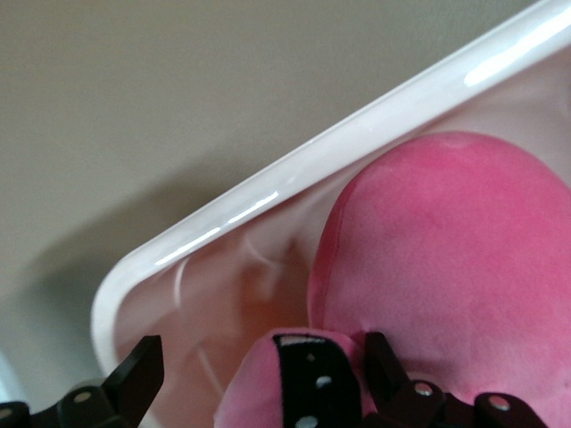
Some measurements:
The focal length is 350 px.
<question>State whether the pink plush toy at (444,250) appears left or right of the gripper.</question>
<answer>Right!</answer>
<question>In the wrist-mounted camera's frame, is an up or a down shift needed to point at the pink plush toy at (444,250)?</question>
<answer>Needs to go up.</answer>
